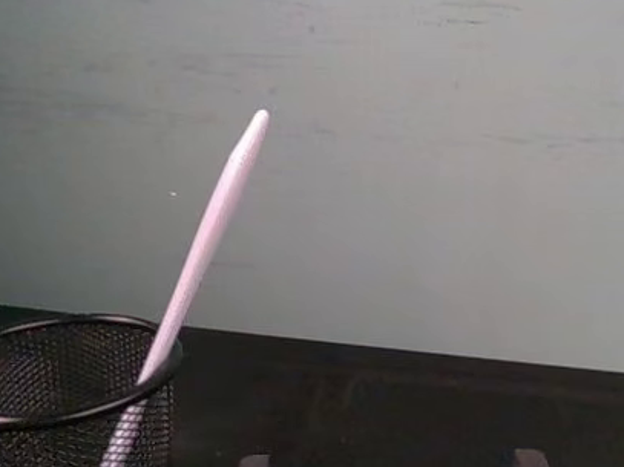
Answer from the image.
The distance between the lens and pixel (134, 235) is 83.6 cm.
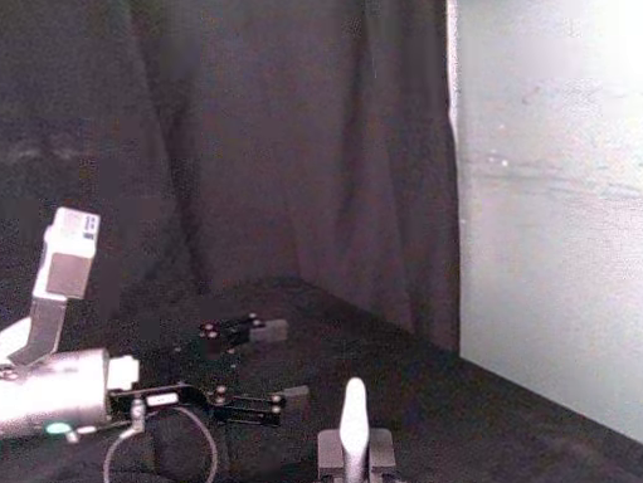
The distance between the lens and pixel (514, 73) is 78.2 cm.
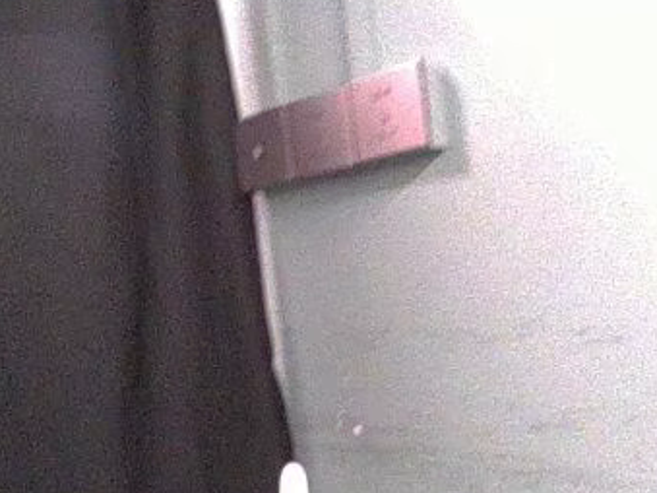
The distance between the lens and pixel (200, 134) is 92.0 cm.
